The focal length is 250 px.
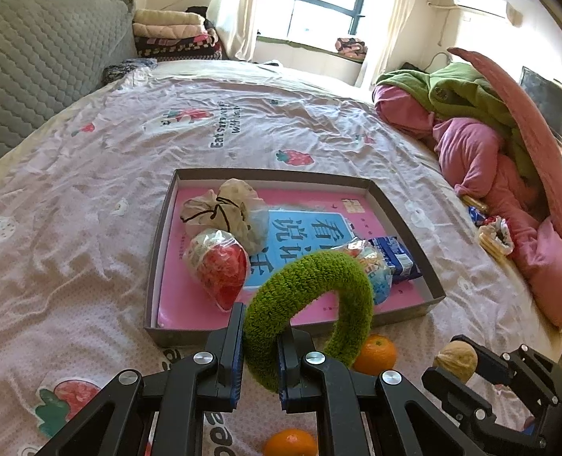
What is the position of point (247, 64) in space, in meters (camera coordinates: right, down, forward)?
(-0.186, -1.035, 1.296)

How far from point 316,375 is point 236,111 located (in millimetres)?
599

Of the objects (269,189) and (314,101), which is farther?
(314,101)

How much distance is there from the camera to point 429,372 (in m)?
0.109

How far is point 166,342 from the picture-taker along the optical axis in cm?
16.8

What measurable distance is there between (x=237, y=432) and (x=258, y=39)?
9.629 feet

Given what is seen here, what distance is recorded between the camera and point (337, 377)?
0.219 feet

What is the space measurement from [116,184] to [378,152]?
558 mm

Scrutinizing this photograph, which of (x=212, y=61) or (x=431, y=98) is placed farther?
(x=212, y=61)

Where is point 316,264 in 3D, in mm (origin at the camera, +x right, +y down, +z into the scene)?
(15, 15, 101)

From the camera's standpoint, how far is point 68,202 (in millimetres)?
243

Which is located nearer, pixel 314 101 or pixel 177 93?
pixel 177 93

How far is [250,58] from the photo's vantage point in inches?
82.98

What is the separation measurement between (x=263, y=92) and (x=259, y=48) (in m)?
2.066

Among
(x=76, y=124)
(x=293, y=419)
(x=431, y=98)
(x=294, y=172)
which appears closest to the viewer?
(x=293, y=419)

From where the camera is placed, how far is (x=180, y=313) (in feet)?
0.630

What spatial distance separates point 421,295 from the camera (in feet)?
0.844

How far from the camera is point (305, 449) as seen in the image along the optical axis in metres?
0.114

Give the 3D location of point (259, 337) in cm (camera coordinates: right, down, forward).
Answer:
(-0.8, 4.4, 9.2)

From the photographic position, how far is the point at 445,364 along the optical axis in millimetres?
109

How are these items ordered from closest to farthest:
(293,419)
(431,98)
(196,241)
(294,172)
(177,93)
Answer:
1. (293,419)
2. (196,241)
3. (294,172)
4. (177,93)
5. (431,98)

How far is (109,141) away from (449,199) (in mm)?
729

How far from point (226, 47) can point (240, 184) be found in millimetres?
2374
